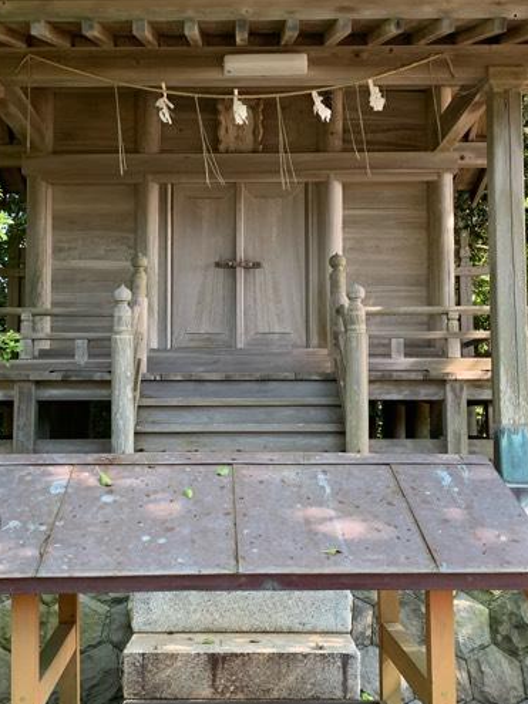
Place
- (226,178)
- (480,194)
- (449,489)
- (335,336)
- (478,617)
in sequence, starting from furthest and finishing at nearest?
(480,194), (226,178), (335,336), (478,617), (449,489)

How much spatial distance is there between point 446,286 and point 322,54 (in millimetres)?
3128

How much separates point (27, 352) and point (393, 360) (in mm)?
3211

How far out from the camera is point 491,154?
6.31 metres

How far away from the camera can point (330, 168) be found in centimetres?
855

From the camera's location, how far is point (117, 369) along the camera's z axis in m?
5.97

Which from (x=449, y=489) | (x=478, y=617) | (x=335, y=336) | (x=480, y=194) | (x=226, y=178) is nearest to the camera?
(x=449, y=489)

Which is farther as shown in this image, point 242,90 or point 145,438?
point 242,90

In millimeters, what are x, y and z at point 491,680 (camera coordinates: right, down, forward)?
(1602, 2322, 5980)

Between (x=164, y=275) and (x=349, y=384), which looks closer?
(x=349, y=384)

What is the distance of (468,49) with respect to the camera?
20.3ft

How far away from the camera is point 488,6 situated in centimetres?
558

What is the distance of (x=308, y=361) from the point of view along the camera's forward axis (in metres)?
8.39

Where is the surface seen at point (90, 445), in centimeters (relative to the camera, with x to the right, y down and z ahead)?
(-161, 87, 759)

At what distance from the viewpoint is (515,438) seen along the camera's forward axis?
618 centimetres

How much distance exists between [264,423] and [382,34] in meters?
2.96

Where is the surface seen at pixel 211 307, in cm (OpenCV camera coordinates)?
(-55, -46, 856)

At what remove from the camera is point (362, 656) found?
591 cm

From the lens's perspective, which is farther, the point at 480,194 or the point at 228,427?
the point at 480,194

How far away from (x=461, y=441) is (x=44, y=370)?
360cm

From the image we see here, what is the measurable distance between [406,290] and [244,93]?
8.68 ft

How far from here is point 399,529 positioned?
2.73 meters

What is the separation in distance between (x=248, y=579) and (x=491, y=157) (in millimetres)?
4726
